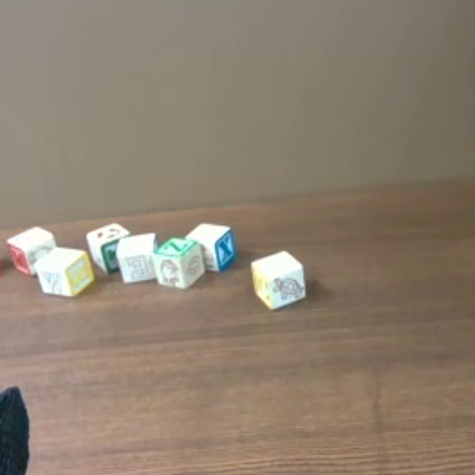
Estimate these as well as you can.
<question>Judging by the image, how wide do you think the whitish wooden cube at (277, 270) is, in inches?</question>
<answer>1.6 inches</answer>
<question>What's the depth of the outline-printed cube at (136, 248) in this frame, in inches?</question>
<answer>19.6 inches</answer>
